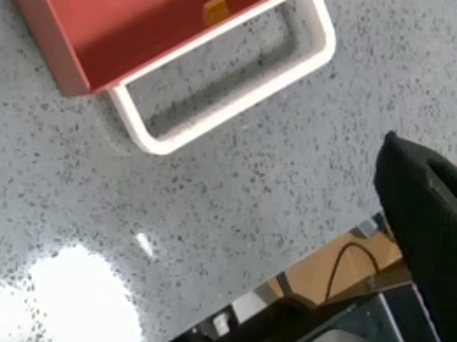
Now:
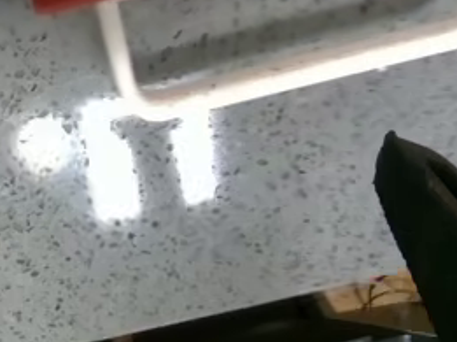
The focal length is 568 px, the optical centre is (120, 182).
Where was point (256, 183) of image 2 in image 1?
[235, 190]
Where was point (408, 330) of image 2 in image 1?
[380, 289]
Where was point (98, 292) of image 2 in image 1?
[156, 301]
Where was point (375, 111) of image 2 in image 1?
[291, 122]
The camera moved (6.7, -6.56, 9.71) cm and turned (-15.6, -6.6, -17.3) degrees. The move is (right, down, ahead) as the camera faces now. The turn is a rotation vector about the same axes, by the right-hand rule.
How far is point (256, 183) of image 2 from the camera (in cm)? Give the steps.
Match in image 1: (235, 190)
Lens distortion: small
Corrected for the turn = (235, 190) rotated by (15.6, 6.6, 17.3) degrees = (324, 79)
Parallax in y = 79 - 183 = -104 px
Pixels from centre = 79 - 182 = -103 px
Depth = (focal length * move down - pixels from centre * move ahead) / parallax = (568 * (-6.56) - (-103) * 9.71) / (-104) = (-3726.08 - (-1000.13)) / (-104) = -2725.95 / (-104) = 26.2 cm
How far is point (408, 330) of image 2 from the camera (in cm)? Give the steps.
Match in image 1: (380, 289)
Lens distortion: small
Corrected for the turn = (380, 289) rotated by (15.6, 6.6, 17.3) degrees = (430, 221)
Parallax in y = 221 - 330 = -109 px
Pixels from centre = 221 - 182 = 39 px
Depth = (focal length * move down - pixels from centre * move ahead) / parallax = (568 * (-6.56) - 39 * 9.71) / (-109) = (-3726.08 - 378.69) / (-109) = -4104.77 / (-109) = 37.7 cm
